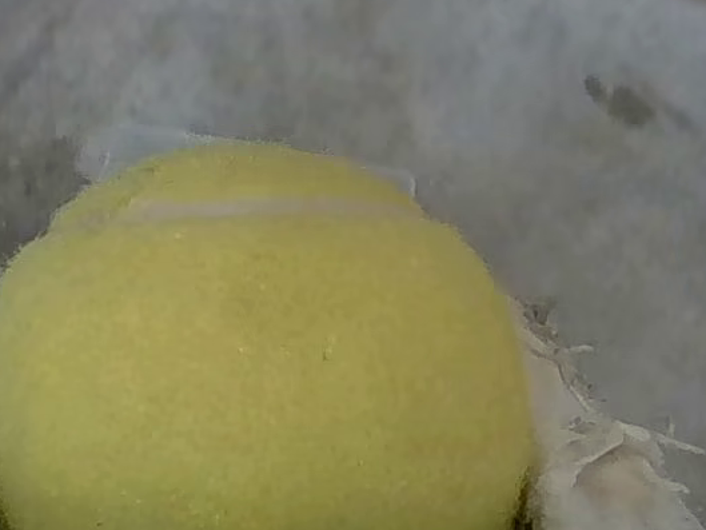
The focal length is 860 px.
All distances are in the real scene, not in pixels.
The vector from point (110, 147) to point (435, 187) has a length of 31.4 centimetres.
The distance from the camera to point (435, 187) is 85.1 centimetres.
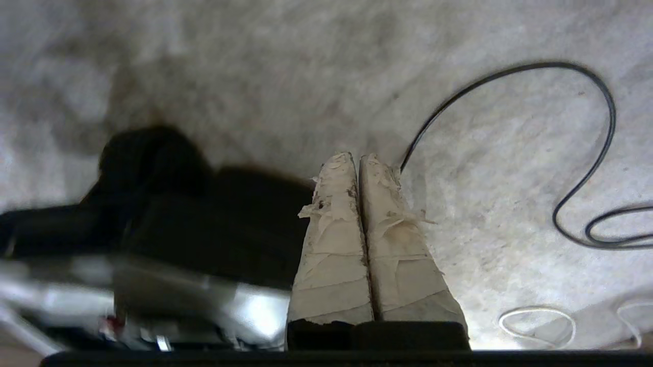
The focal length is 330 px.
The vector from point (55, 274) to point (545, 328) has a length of 97.0 centimetres.
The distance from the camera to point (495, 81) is 38.1 centimetres.
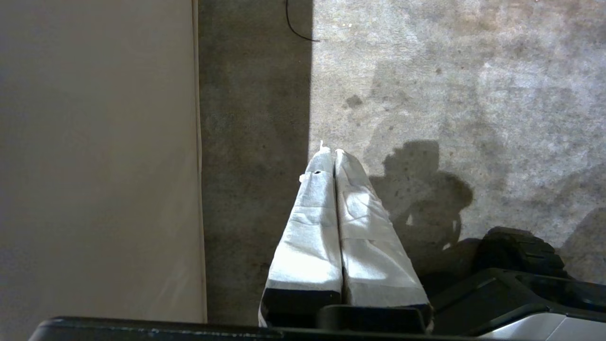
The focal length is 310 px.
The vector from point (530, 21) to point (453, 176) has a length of 25.6 centimetres.
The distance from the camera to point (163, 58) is 24.5 centimetres.
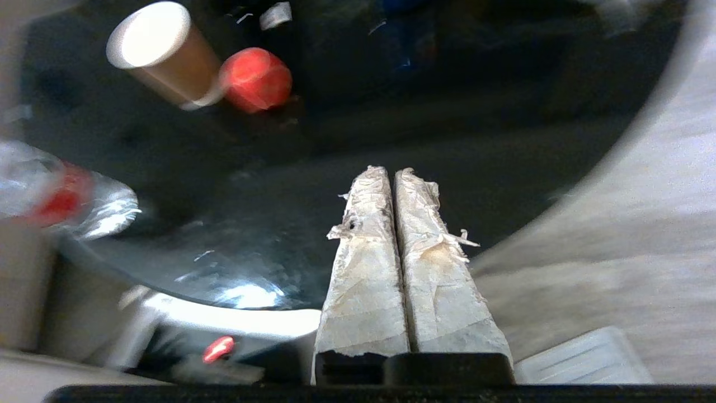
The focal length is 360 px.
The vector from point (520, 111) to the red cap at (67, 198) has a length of 46.7 centimetres.
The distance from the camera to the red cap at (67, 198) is 36.0 centimetres.
